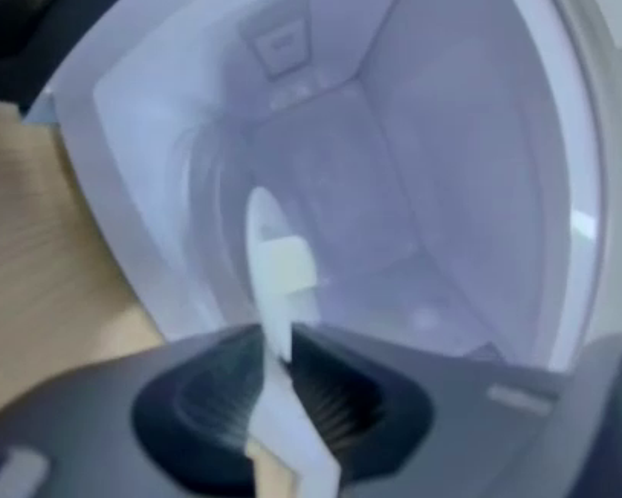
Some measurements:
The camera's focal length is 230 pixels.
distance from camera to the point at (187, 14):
4.9 cm
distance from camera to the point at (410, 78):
15.7 cm
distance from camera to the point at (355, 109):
27.5 cm
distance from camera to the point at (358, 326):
27.6 cm
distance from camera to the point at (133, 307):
9.8 cm
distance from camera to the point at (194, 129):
12.8 cm
